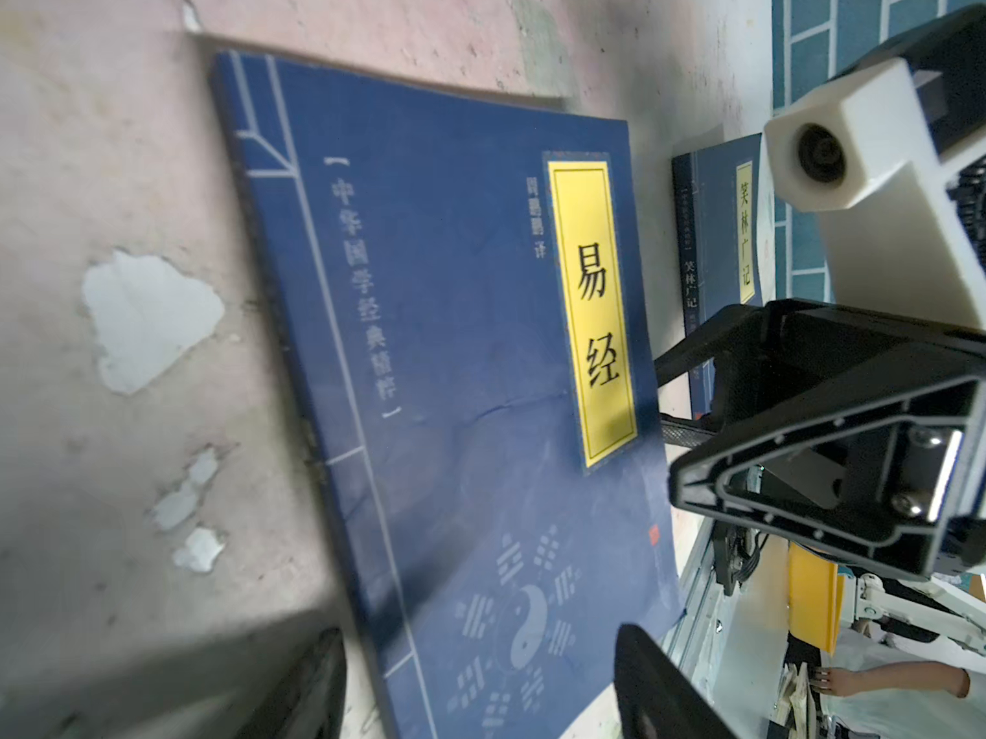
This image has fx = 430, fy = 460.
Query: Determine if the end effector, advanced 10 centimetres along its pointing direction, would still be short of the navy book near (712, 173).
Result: yes
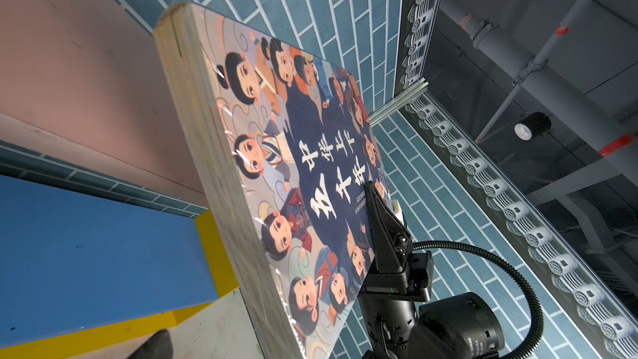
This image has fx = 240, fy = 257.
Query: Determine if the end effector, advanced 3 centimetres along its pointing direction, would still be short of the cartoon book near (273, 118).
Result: yes
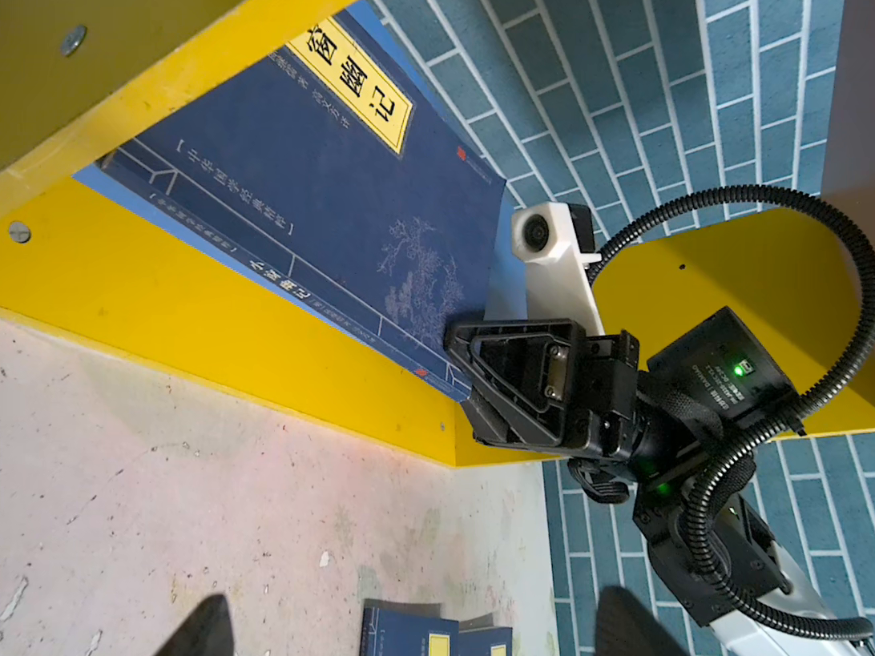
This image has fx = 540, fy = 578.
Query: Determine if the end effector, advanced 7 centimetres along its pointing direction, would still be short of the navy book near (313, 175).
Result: yes
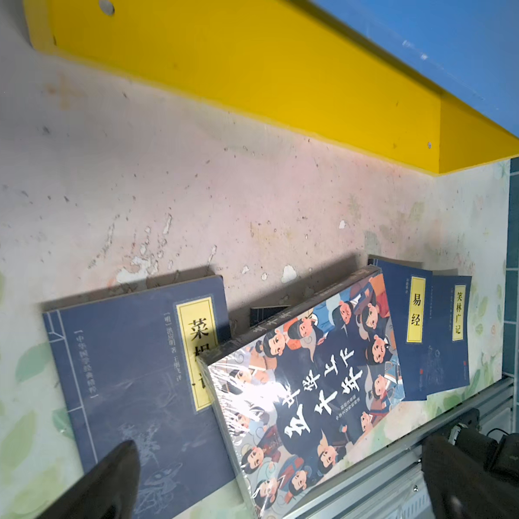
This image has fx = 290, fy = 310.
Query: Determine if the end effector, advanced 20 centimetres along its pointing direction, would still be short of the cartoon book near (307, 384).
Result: no
